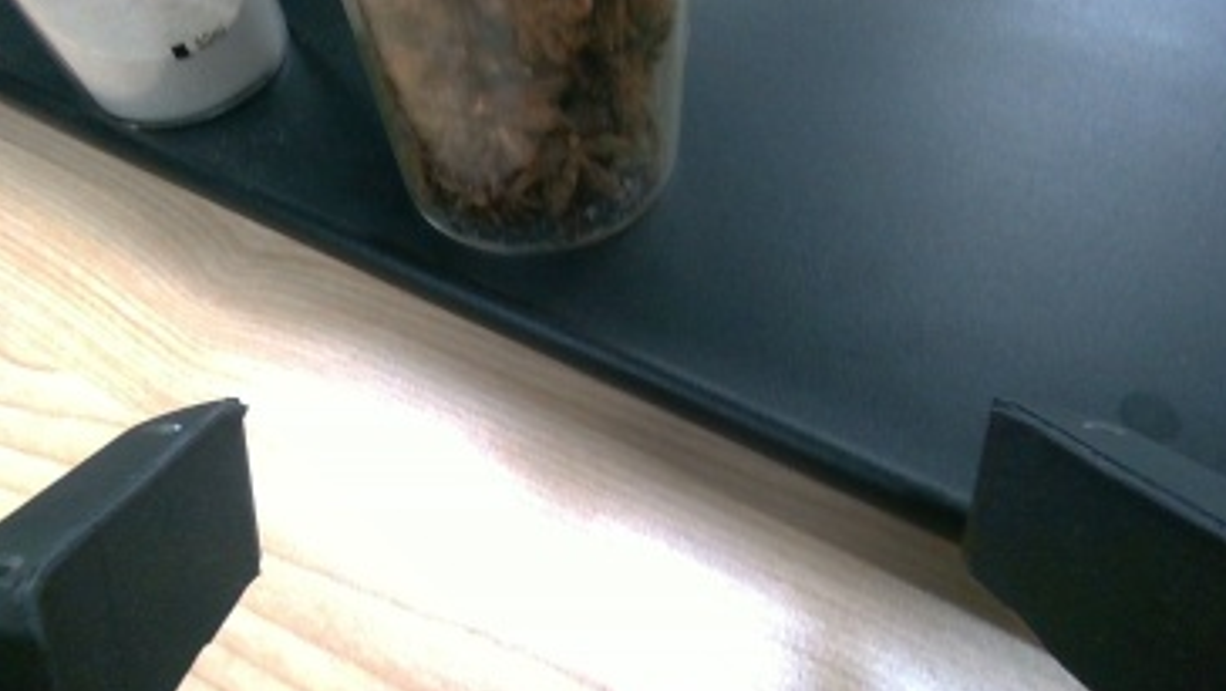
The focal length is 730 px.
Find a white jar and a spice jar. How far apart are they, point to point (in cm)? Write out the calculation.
White jar: at (146, 28), depth ≈ 17.1 cm
Spice jar: at (517, 85), depth ≈ 13.0 cm
Gap in the image plane ≈ 9.4 cm
Depth gap = 17.1 - 13.0 = 4.1 cm
Distance = √(gap in the image plane² + depth gap²) = √(9.4² + 4.1²) = 10.3 cm
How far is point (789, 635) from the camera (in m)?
0.124
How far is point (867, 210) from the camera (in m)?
0.159
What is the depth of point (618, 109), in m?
0.140
